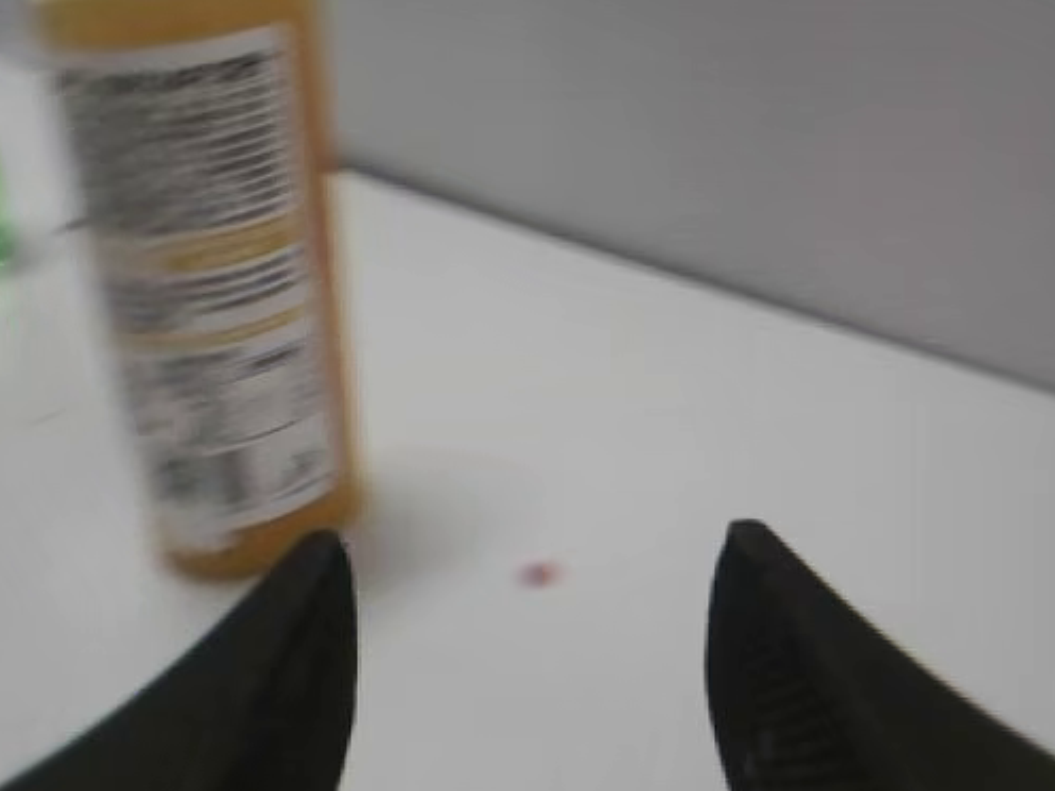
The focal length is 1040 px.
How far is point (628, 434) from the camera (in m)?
0.28
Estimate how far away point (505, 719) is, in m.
0.20
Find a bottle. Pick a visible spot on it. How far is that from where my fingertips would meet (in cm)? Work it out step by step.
Where the fingertips would meet: at (536, 616), depth ~ 12.1 cm
Bottle: at (181, 32), depth ~ 18.2 cm
Forward = object depth - fingertip depth = 18.2 - 12.1 = 6.1 cm
Right of the fingertips ~ -6.2 cm
Down from the fingertips ~ -8.9 cm
Distance = sqrt(forward**2 + right**2 + down**2) = sqrt(6.1**2 + (-6.2)**2 + (-8.9)**2) = 12.4 cm
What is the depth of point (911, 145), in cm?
27.3
